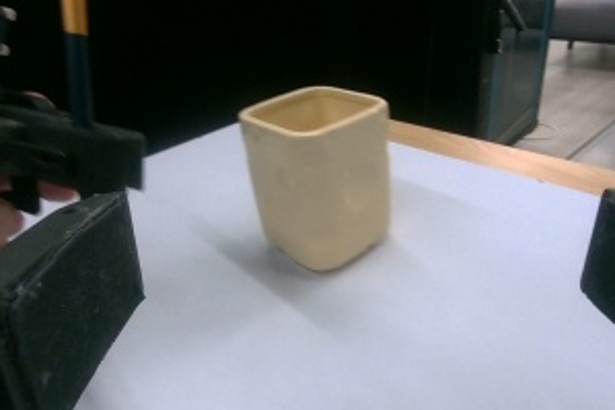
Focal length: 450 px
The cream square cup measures 9.8 cm across.
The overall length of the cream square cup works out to 13.7 cm.
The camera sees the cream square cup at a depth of 28.9 cm.
